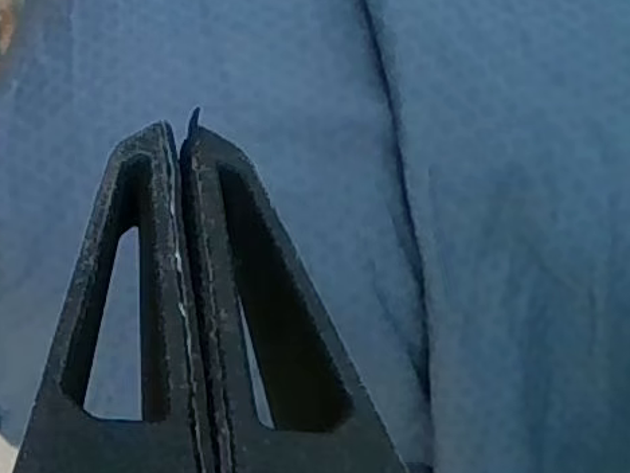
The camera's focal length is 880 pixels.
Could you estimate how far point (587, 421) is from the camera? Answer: ~15.7 in.
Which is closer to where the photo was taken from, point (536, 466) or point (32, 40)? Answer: Point (32, 40).
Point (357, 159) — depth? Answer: ~13.2 in.
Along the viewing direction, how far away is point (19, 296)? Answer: ~14.7 in.
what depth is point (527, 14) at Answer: ~14.2 in.
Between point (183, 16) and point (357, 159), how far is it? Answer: ~3.5 in.
